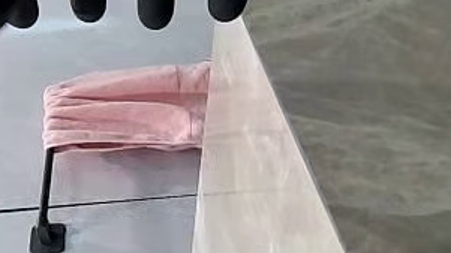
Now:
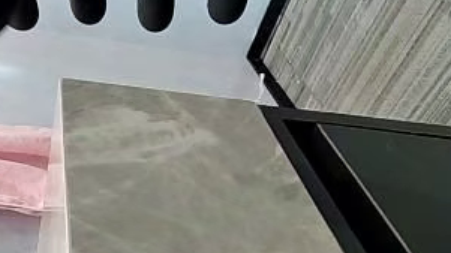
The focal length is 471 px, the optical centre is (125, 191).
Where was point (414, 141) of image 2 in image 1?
out of view
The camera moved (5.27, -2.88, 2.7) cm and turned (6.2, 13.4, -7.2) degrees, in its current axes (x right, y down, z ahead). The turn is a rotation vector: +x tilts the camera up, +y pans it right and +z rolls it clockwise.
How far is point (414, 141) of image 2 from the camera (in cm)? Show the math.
In image 1: out of view, so can't triangulate
Depth ≈ 34.4 cm
